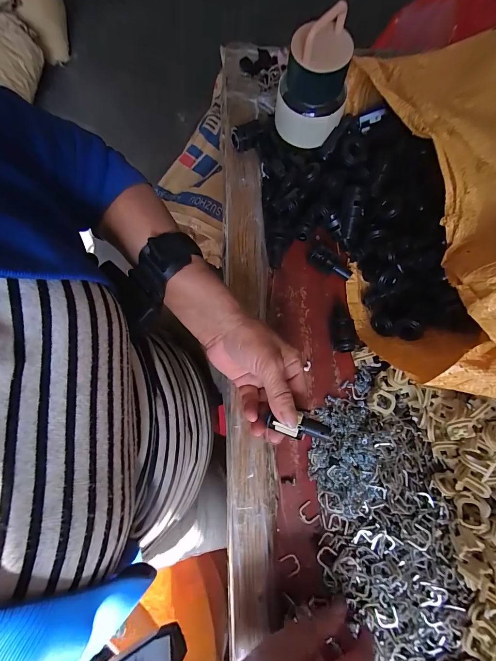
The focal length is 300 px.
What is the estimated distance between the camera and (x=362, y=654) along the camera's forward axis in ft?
0.77

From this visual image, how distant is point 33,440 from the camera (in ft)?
0.49

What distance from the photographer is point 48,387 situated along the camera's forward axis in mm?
159

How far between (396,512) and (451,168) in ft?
1.02

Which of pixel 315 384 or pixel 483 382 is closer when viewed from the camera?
pixel 483 382

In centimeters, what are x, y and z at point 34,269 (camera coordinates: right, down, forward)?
(-11.2, -3.2, 16.1)

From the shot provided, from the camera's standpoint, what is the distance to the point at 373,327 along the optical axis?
1.113 feet

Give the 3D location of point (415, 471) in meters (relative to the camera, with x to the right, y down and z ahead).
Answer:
(0.168, 0.142, 0.297)

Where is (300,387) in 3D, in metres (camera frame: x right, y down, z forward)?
(0.046, 0.051, 0.266)

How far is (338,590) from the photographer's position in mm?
290

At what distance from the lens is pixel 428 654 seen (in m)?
0.26

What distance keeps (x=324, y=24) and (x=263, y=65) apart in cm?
16.3

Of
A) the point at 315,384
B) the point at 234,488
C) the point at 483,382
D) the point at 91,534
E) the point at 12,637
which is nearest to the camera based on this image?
the point at 12,637

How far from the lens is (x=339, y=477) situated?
11.90 inches

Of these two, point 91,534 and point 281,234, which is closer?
point 91,534

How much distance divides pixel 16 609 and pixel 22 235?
174 millimetres

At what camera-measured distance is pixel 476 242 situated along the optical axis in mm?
249

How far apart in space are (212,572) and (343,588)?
531 mm

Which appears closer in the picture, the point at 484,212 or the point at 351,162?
the point at 484,212

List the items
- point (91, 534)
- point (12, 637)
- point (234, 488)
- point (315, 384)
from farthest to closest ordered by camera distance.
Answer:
point (315, 384) > point (234, 488) > point (91, 534) > point (12, 637)

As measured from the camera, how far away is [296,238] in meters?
0.37

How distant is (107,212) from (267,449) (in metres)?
0.27

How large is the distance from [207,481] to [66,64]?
6.356 feet
